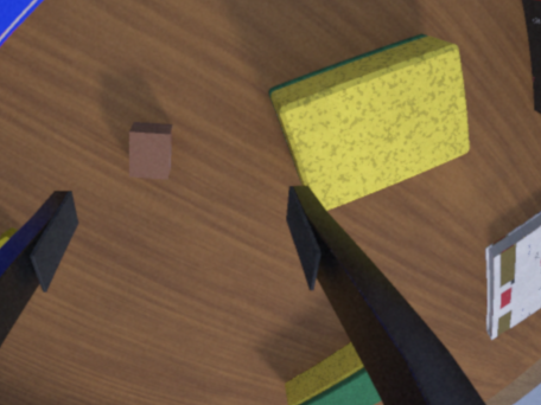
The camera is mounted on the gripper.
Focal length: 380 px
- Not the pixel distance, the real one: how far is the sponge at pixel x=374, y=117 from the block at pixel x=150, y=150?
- About 10.0 cm
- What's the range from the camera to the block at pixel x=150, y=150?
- About 16.5 cm
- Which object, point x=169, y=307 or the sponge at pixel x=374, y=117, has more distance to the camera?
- Point x=169, y=307
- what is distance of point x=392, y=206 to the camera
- About 22.1 cm
